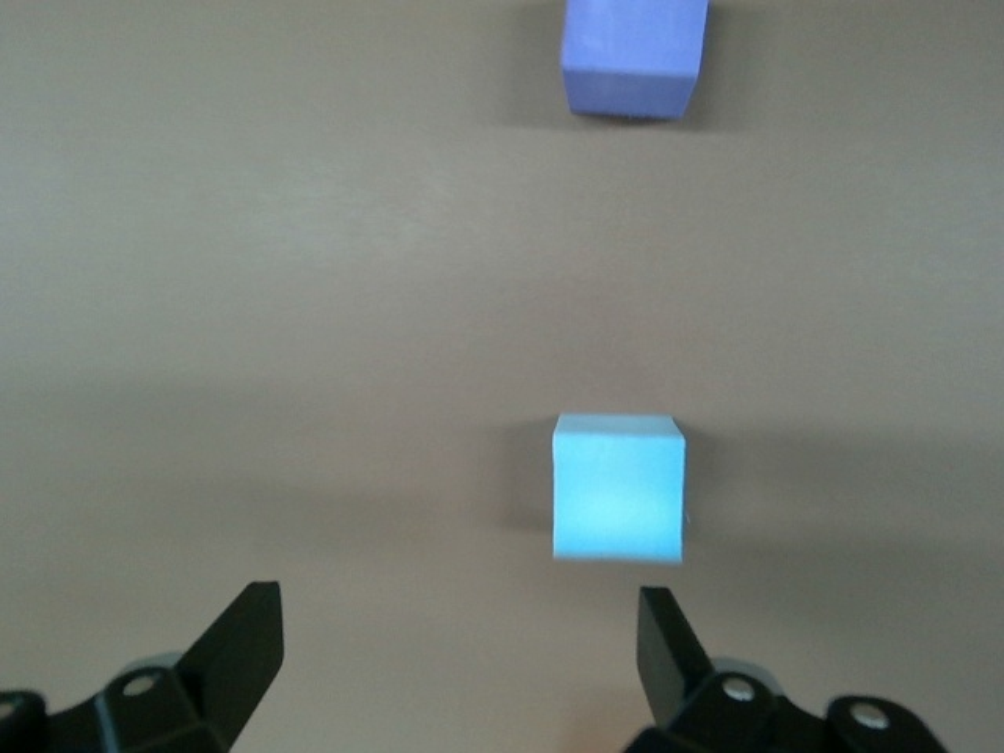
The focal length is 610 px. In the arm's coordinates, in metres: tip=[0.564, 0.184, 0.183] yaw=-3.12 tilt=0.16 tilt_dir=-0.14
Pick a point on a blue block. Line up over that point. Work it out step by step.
Blue block: pixel (618, 487)
Spot straight below the gripper: (536, 453)
Gap right in the picture: about 0.045 m
Gap up in the picture: about -0.003 m
Picture right, in the arm's axes = (cos(yaw), sin(yaw)) = (cos(-3.12), sin(-3.12)) = (-1.000, -0.022)
Picture up, in the arm's axes = (-sin(yaw), cos(yaw)) = (0.022, -1.000)
Move = gap right * picture right + gap up * picture up = 0.045 * (-1.000, -0.022) + (-0.003) * (0.022, -1.000) = (-0.045, 0.002) m
Goal = tip + move = (0.564, 0.184) + (-0.045, 0.002) = (0.519, 0.186) m
Distance to move = sqrt((-0.045)^2 + 0.002^2) = 0.045 m
Lined up to begin with (within 0.02 m)? 0.045 >= 0.02, so no
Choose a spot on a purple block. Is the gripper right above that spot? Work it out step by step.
Purple block: pixel (634, 55)
Spot straight below the gripper: (536, 453)
Gap right in the picture: about 0.051 m
Gap up in the picture: about 0.188 m
Picture right, in the arm's axes = (cos(yaw), sin(yaw)) = (cos(-3.12), sin(-3.12)) = (-1.000, -0.022)
Picture up, in the arm's axes = (-sin(yaw), cos(yaw)) = (0.022, -1.000)
Move = gap right * picture right + gap up * picture up = 0.051 * (-1.000, -0.022) + 0.188 * (0.022, -1.000) = (-0.047, -0.189) m
Goal = tip + move = (0.564, 0.184) + (-0.047, -0.189) = (0.517, -0.005) m
Distance to move = sqrt((-0.047)^2 + (-0.189)^2) = 0.195 m
Lined up (within 0.02 m)? 0.195 >= 0.02, so no
